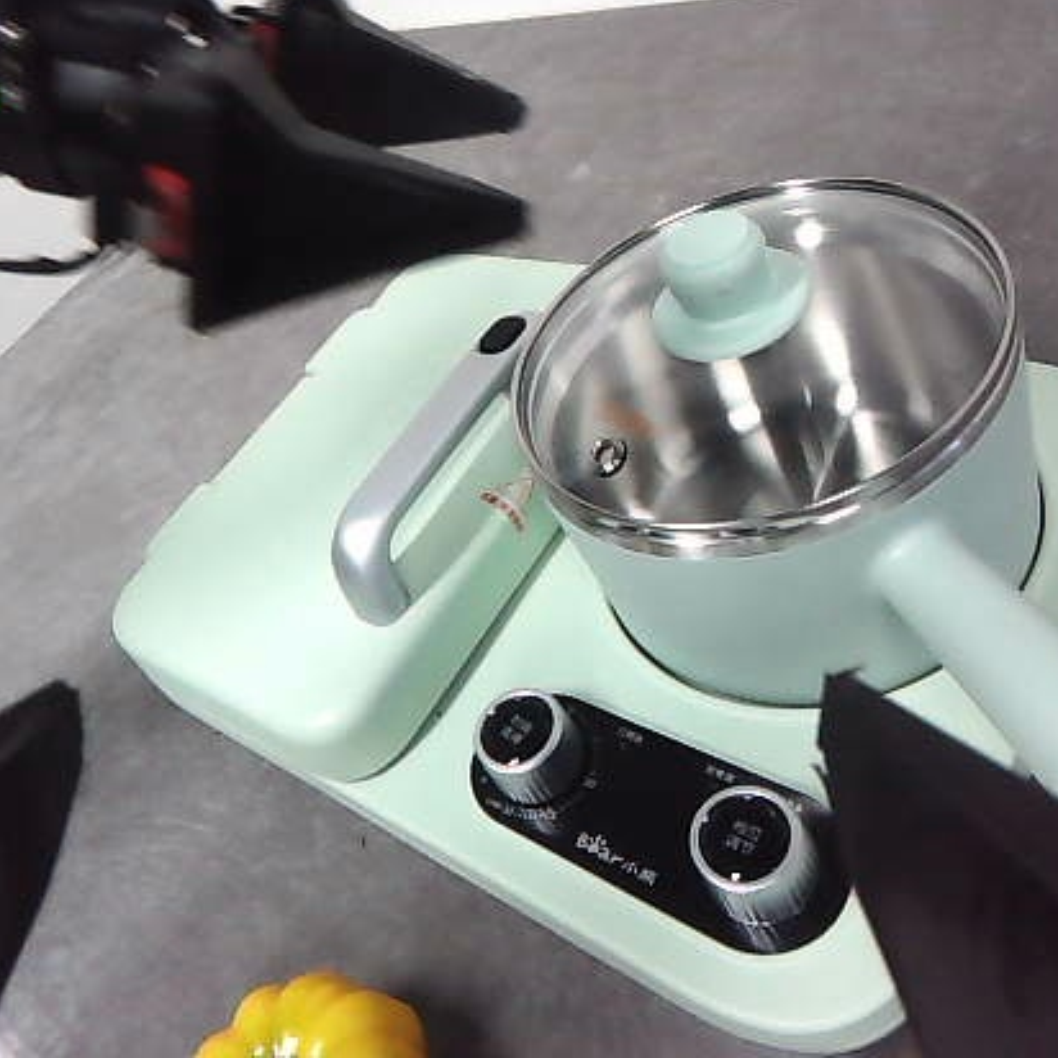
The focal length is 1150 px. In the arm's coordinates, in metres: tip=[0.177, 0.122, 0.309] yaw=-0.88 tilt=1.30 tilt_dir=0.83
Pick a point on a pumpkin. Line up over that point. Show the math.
Pumpkin: pixel (312, 1018)
Spot straight below the gripper: below the image
Offset right in the image ≈ -0.164 m
Offset up in the image ≈ 0.100 m
Image right, in the arm's axes = (cos(yaw), sin(yaw)) = (cos(-0.88), sin(-0.88)) = (0.637, -0.771)
Image up, in the arm's axes = (-sin(yaw), cos(yaw)) = (0.771, 0.637)
Move = offset right · image right + offset up · image up = -0.164 · (0.637, -0.771) + 0.100 · (0.771, 0.637) = (-0.027, 0.190) m
New position = tip + move = (0.177, 0.122) + (-0.027, 0.190) = (0.150, 0.312) m
Distance to move = √((-0.027)² + 0.190²) = 0.192 m
Lined up before the move (within 0.02 m)? 0.192 ≥ 0.02, so no
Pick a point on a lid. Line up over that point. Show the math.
Lid: pixel (784, 353)
Spot straight below the gripper: below the image
Offset right in the image ≈ 0.048 m
Offset up in the image ≈ 0.207 m
Image right, in the arm's axes = (cos(yaw), sin(yaw)) = (cos(-0.88), sin(-0.88)) = (0.637, -0.771)
Image up, in the arm's axes = (-sin(yaw), cos(yaw)) = (0.771, 0.637)
Move = offset right · image right + offset up · image up = 0.048 · (0.637, -0.771) + 0.207 · (0.771, 0.637) = (0.190, 0.095) m
New position = tip + move = (0.177, 0.122) + (0.190, 0.095) = (0.367, 0.217) m
Distance to move = √(0.190² + 0.095²) = 0.212 m
Lined up before the move (within 0.02 m)? 0.212 ≥ 0.02, so no
